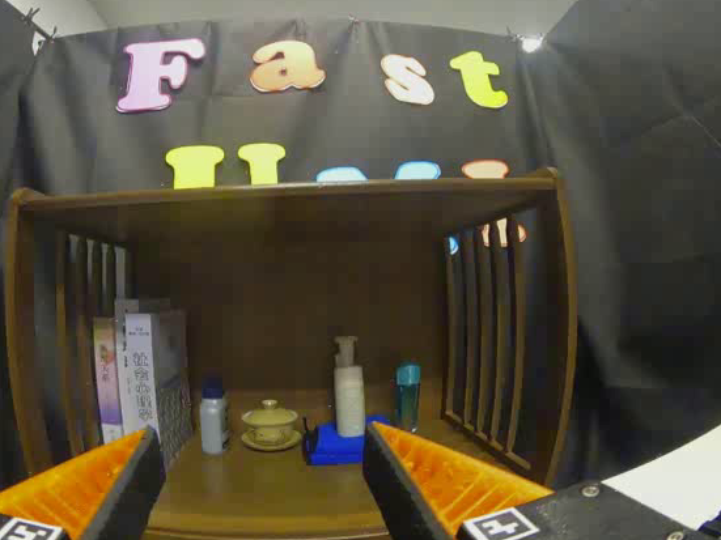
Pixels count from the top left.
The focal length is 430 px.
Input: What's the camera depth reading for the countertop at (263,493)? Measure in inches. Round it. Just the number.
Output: 17
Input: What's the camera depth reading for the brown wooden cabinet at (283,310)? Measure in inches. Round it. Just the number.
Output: 27
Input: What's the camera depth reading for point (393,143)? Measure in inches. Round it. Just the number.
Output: 48
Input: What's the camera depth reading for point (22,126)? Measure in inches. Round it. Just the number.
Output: 35
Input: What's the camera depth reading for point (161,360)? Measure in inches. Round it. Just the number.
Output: 19
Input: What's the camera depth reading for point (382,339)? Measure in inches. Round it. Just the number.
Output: 28
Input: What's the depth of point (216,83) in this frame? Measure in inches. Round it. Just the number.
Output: 45
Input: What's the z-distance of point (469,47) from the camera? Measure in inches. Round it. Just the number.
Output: 55
